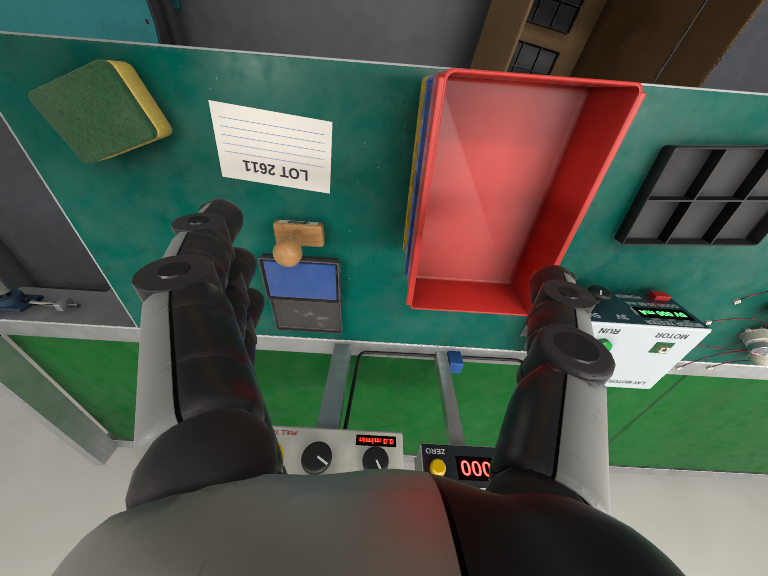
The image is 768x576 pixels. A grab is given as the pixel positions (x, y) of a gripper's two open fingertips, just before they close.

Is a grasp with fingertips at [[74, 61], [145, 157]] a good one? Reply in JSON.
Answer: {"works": true}

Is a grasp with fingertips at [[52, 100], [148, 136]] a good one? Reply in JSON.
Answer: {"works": false, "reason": "finger_hits_object"}

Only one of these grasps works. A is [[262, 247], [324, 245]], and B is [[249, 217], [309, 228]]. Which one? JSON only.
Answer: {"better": "A", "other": "slips"}

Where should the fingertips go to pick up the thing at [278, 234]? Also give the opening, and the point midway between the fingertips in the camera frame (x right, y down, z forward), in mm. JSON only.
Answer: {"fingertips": [[271, 245], [314, 249]], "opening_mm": 51, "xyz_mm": [-108, -48, 330]}

